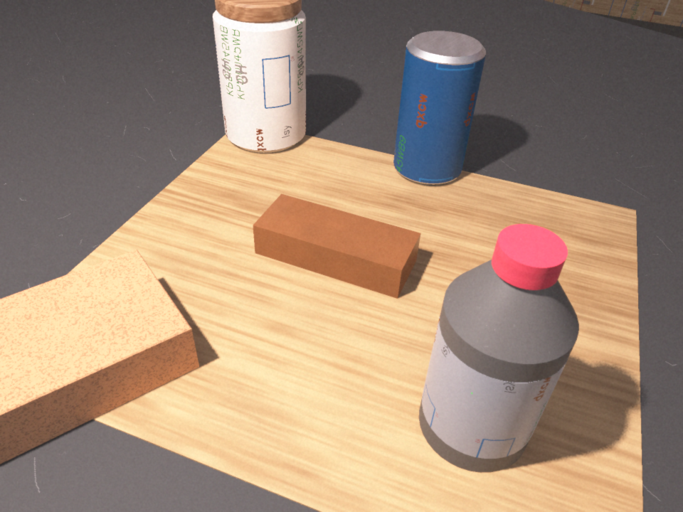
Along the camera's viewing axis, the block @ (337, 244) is 41.4 centimetres out.
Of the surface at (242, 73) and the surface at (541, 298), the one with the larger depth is the surface at (242, 73).
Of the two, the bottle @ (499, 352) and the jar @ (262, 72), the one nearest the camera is the bottle.
